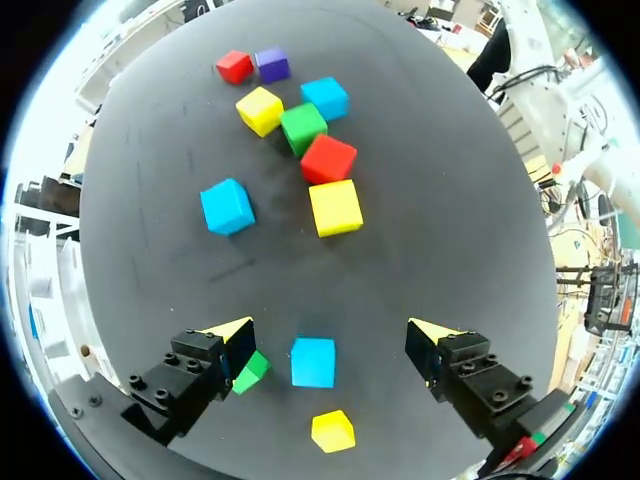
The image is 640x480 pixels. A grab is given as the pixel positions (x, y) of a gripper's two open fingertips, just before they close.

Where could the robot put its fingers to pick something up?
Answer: [[199, 222], [273, 199]]

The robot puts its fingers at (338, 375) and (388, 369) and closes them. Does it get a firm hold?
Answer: No

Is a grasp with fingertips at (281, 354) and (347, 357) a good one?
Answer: Yes

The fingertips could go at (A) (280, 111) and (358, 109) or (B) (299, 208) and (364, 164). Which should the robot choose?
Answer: B

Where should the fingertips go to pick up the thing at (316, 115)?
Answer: [[276, 155], [363, 151]]

